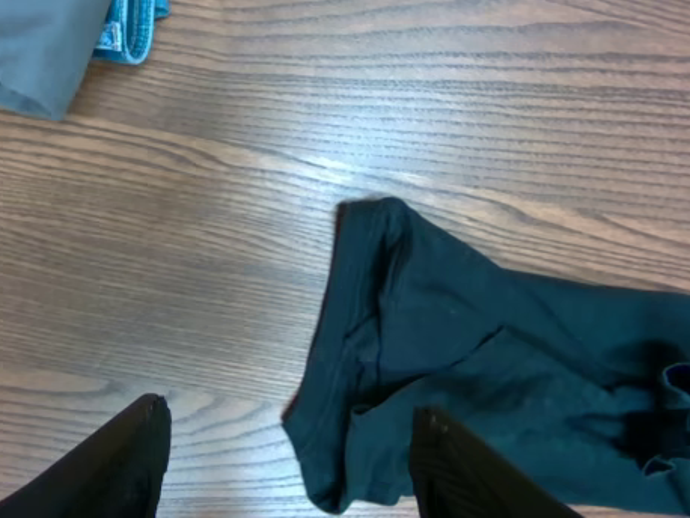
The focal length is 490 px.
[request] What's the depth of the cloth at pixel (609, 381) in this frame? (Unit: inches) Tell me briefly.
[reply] 13.1 in from the camera.
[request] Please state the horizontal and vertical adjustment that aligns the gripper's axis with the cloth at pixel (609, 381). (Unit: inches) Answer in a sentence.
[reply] Move the gripper 8.5 in right and 6.2 in down.
